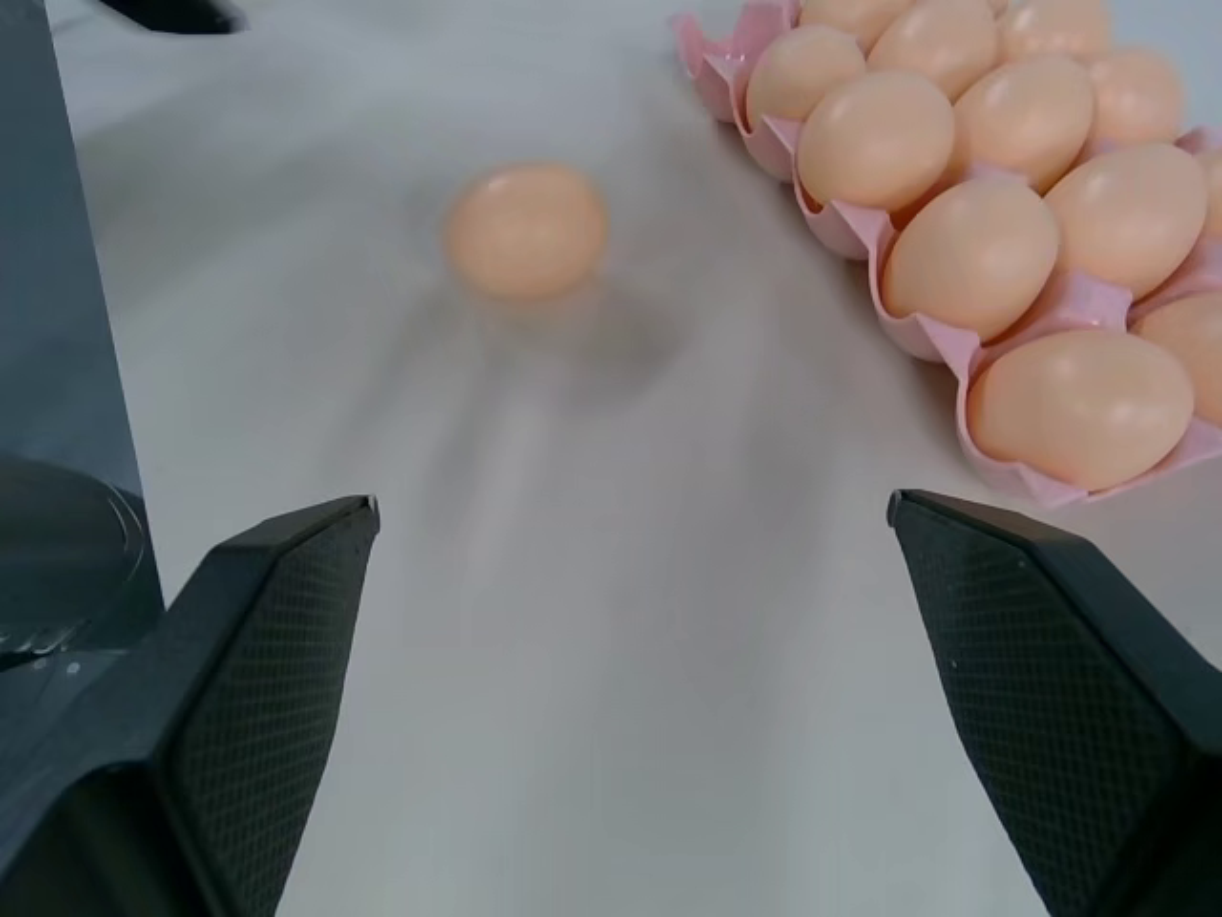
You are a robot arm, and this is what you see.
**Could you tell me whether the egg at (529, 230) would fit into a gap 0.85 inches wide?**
No.

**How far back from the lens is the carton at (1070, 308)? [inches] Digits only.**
7.9

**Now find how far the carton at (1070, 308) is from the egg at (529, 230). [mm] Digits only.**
150

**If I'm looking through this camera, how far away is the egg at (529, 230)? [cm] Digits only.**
22.1

